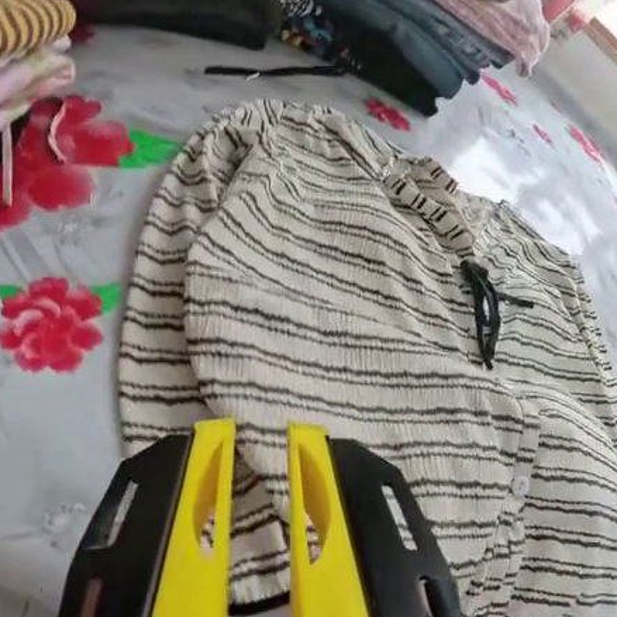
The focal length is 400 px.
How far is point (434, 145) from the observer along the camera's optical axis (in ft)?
2.092

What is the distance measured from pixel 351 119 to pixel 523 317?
0.341m

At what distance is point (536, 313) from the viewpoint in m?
0.483

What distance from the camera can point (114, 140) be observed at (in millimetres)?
364

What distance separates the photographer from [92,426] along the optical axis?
0.224 m

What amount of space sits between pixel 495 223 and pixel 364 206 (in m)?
0.275

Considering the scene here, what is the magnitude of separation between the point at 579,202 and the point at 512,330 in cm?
73.3

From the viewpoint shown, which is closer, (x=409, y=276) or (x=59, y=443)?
(x=59, y=443)

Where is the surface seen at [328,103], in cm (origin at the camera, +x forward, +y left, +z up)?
(56.0, -3.3, 30.2)

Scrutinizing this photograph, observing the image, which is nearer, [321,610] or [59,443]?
[321,610]

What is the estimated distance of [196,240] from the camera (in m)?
0.316

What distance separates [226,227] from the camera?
328mm

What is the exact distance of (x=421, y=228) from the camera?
1.514 feet

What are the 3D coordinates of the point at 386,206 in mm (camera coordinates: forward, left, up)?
(430, -84, 112)

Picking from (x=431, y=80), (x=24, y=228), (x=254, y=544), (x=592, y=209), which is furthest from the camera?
(x=592, y=209)

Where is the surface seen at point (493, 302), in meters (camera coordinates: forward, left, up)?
(0.430, -0.208, 0.016)

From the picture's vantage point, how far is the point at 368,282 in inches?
15.09

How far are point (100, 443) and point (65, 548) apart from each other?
72 mm

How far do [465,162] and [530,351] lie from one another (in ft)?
1.208

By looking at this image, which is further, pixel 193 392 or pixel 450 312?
pixel 450 312

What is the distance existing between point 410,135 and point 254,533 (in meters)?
0.612

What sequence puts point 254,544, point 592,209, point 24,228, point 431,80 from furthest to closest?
1. point 592,209
2. point 431,80
3. point 24,228
4. point 254,544

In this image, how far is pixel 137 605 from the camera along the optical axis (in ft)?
0.173
